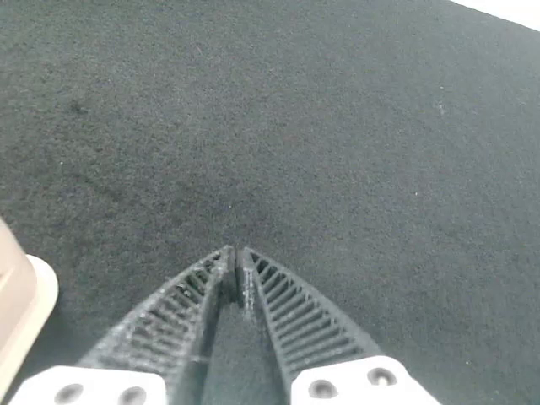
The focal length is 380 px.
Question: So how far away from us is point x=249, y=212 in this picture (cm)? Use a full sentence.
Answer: In this image, the depth of point x=249, y=212 is roughly 18.6 cm.

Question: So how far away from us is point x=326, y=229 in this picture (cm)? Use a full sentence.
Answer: In this image, the depth of point x=326, y=229 is roughly 18.9 cm.

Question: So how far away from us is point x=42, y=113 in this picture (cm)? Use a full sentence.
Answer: In this image, the depth of point x=42, y=113 is roughly 19.3 cm.

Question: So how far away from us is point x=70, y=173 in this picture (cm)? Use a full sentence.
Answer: In this image, the depth of point x=70, y=173 is roughly 18.0 cm.

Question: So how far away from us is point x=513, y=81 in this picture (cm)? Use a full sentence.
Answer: In this image, the depth of point x=513, y=81 is roughly 27.8 cm.

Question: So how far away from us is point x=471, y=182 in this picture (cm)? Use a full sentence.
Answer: In this image, the depth of point x=471, y=182 is roughly 22.2 cm.

